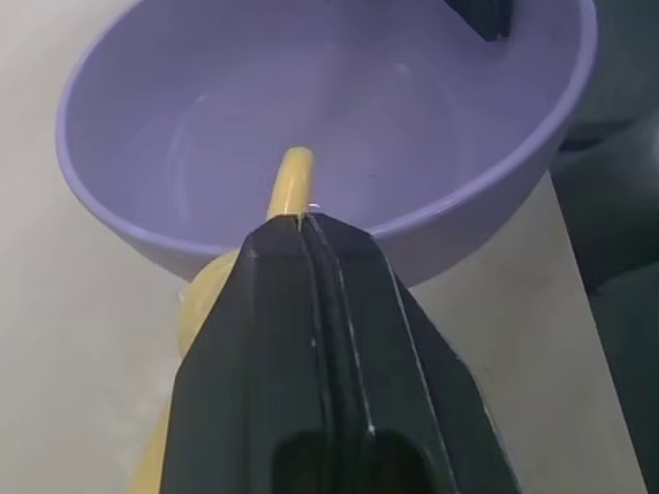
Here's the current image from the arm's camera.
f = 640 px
For the spot at pixel x=117, y=169 versus the spot at pixel x=641, y=178, closer to the camera is the spot at pixel x=117, y=169.
The spot at pixel x=219, y=196 appears at a camera distance of 21.2 cm.
The camera is separated from the spot at pixel x=394, y=127 by 21.7 cm.
Between the spot at pixel x=298, y=182 and the spot at pixel x=310, y=316, the nearer to the camera turns out to be the spot at pixel x=310, y=316.
The spot at pixel x=641, y=178 lies at a distance from the spot at pixel x=298, y=182 of about 43.4 cm.
